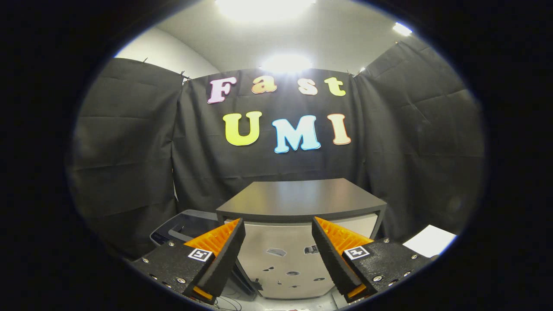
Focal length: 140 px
deeper of the low machine at (183,226) and the boxy cabinet at (285,259): low machine
camera depth of point (166,189) (millimetres): 828
estimated 3D distance, the boxy cabinet at (285,259) to the low machine at (183,226) (millimetres): 604
direct distance point (220,154)–point (166,189) (millimetres): 574
distance camera to point (213,205) (millimetres): 1018
point (220,154) depth estimate (millimetres): 1045
